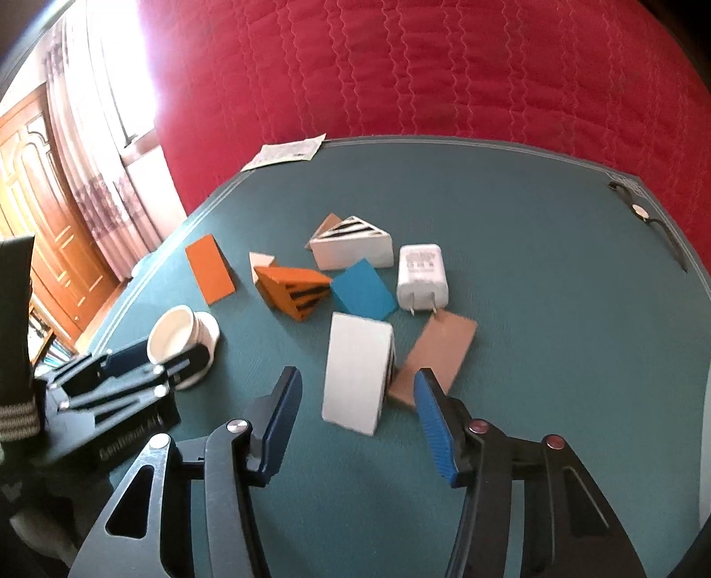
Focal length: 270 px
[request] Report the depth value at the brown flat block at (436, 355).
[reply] approximately 13.8 cm
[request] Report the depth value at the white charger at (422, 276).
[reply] approximately 16.1 cm
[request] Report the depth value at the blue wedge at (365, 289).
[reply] approximately 17.2 cm
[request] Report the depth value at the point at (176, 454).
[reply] approximately 6.1 cm
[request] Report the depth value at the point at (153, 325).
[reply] approximately 21.3 cm
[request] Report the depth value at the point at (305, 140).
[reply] approximately 45.9 cm
